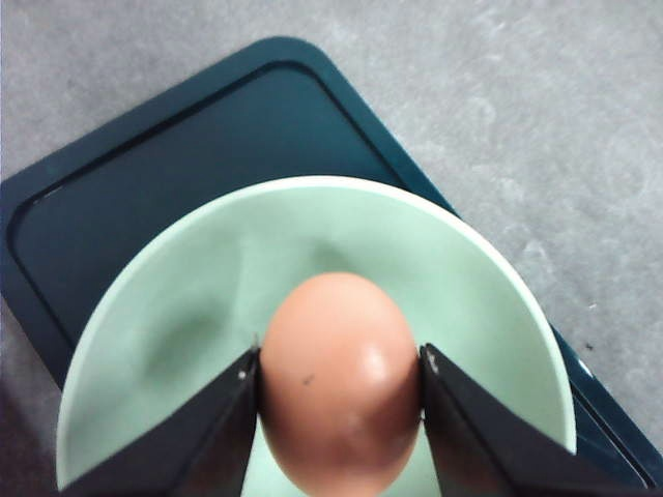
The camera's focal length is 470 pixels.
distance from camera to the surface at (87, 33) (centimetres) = 21.9
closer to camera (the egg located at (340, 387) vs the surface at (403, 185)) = egg located at (340, 387)
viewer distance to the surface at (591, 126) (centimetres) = 23.1
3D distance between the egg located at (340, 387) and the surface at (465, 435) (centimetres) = 2.9
